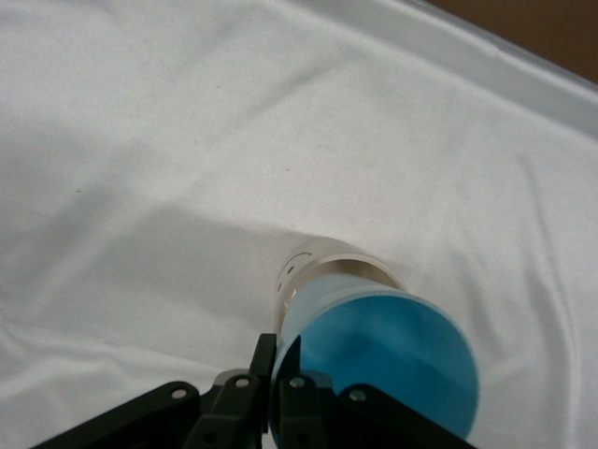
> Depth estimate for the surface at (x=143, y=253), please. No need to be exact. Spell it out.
Thirty centimetres.
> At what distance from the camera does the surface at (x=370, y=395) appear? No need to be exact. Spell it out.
Eleven centimetres.
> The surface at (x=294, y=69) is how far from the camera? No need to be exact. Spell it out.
Twenty-nine centimetres.
